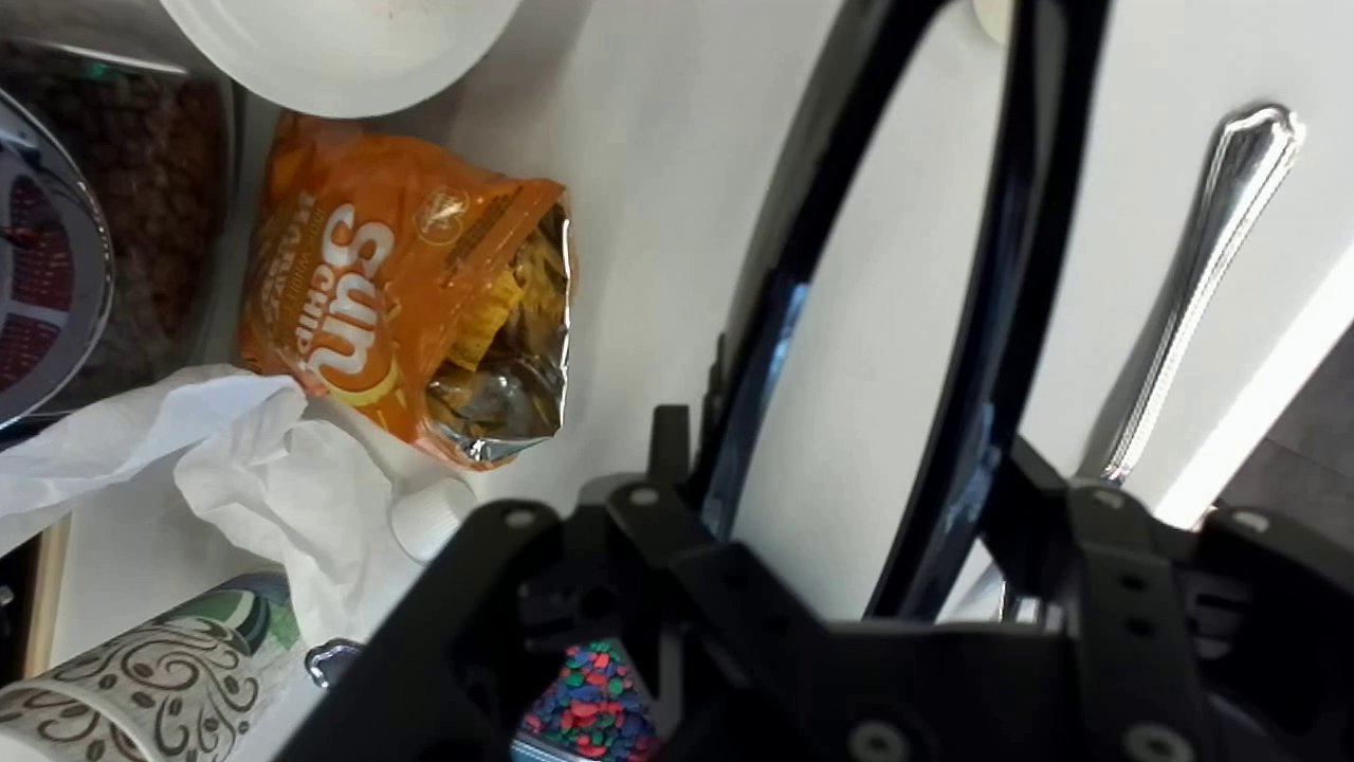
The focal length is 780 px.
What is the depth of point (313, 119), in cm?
29.7
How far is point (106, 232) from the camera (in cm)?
23.1
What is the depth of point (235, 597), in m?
0.361
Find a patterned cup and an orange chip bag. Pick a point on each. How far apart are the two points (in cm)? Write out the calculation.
Patterned cup: at (147, 676), depth ≈ 30.3 cm
Orange chip bag: at (402, 287), depth ≈ 23.9 cm
Gap in the image plane ≈ 18.9 cm
Depth gap = 30.3 - 23.9 = 6.4 cm
Straight-line distance = √(gap in the image plane² + depth gap²) = √(18.9² + 6.4²) = 20.0 cm
